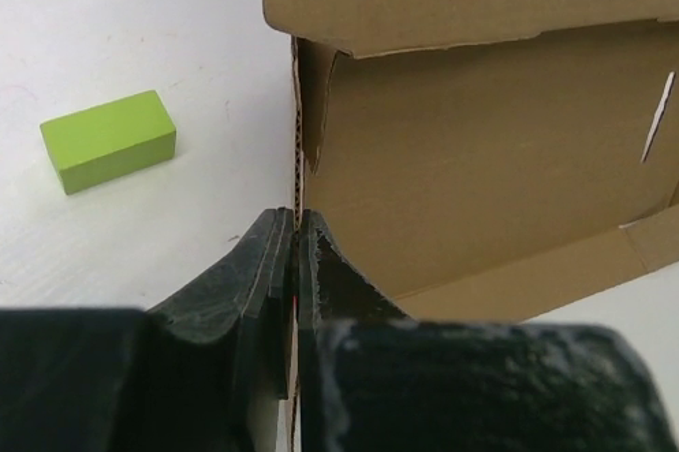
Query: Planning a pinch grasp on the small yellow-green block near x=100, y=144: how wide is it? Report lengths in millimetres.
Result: 32 mm
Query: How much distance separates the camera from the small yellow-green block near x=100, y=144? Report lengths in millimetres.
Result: 222 mm
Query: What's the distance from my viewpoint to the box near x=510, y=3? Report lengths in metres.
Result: 0.134 m
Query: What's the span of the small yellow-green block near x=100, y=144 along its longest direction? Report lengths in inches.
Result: 2.0 in
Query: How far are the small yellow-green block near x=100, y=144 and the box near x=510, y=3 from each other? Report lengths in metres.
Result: 0.167 m
